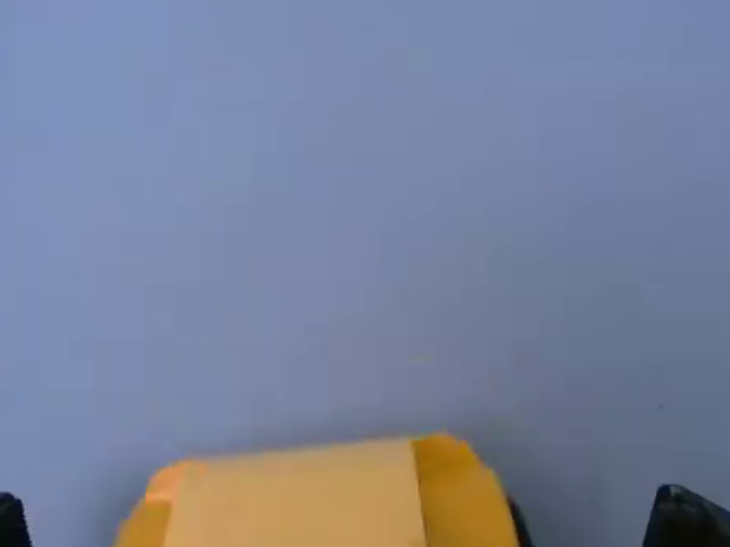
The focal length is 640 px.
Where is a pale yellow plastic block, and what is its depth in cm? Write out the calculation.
Location: (290, 516)
Opposite edges: (168, 527), (419, 505)
Size in pixels = sqrt((419 - 168)^2 + (527 - 505)^2) = 252 px
Actual size: about 3.3 cm
Depth = focal length * actual size / size in pixels = 640 * 3.3 / 252 = 8.4 cm
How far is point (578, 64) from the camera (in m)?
0.131
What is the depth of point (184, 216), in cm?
13.4
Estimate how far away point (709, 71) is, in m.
0.127
